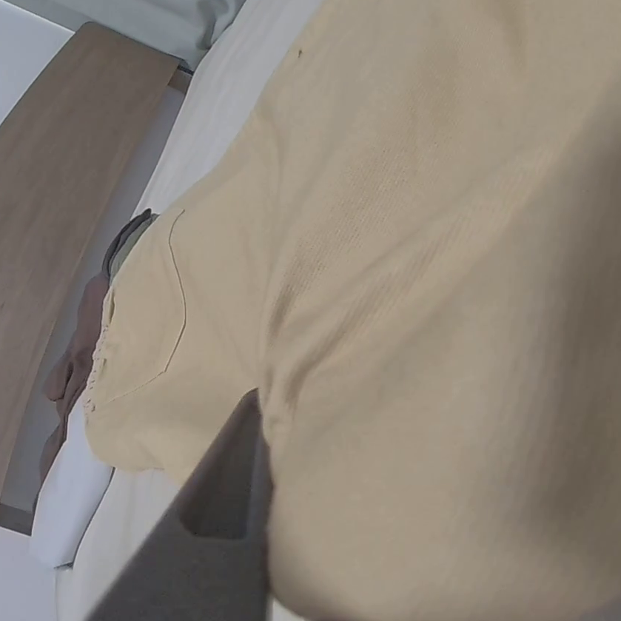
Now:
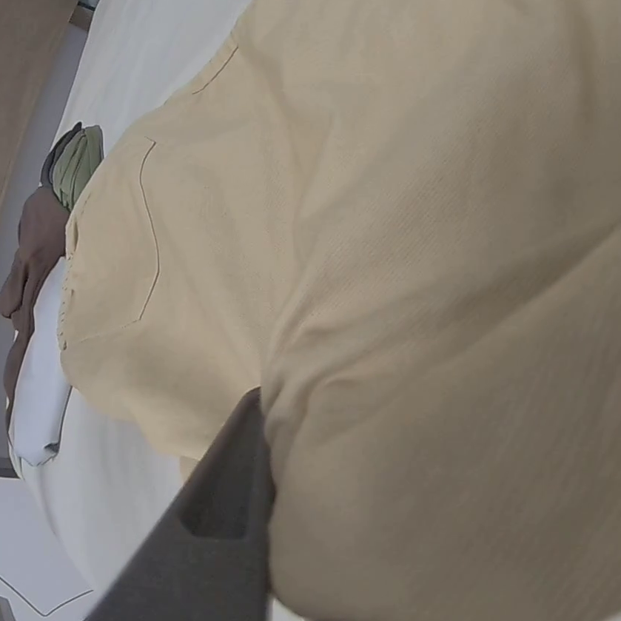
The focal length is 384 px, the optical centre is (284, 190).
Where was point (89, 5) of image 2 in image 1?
[189, 70]
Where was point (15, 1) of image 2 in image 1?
[114, 61]
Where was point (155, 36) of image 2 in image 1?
[229, 128]
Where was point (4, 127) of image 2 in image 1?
[91, 188]
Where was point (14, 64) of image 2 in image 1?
[108, 125]
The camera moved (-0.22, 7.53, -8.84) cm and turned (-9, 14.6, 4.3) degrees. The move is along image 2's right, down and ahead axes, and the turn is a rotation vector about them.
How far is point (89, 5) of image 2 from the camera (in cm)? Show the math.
Match in image 1: (189, 70)
Lens distortion: too large to triangulate
Depth by eye ≈ 123.8 cm
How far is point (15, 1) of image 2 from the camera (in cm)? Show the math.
Match in image 1: (114, 61)
Lens distortion: too large to triangulate
Depth by eye ≈ 104.9 cm
